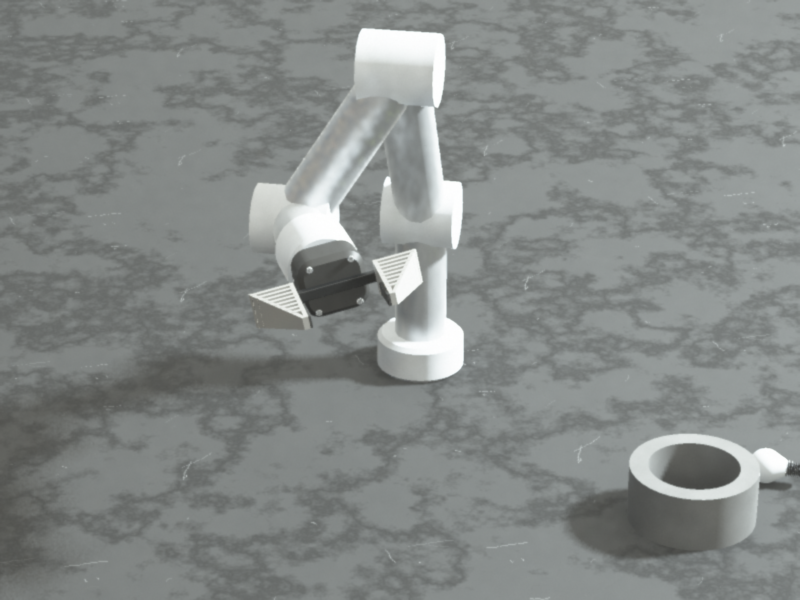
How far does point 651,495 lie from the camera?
6.340ft

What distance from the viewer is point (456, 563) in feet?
6.29

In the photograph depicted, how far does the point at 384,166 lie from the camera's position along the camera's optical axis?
263.9 centimetres

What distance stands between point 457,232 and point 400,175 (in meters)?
0.12

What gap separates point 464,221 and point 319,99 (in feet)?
1.25

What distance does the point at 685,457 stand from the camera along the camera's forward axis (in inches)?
78.86

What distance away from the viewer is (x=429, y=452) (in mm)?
2077

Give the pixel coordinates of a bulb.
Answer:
(774,466)

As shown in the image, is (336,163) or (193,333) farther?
(193,333)

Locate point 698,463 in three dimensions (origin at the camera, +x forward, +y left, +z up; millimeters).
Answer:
(2004, -250, -137)

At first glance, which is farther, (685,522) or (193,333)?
(193,333)

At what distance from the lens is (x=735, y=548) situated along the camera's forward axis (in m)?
1.94

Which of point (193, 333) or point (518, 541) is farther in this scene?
point (193, 333)

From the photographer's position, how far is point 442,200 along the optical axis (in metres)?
2.12

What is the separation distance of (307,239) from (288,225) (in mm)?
49

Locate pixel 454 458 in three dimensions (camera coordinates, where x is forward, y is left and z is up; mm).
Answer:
(2068, -47, -137)

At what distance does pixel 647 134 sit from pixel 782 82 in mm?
242

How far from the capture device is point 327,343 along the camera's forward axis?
7.414ft
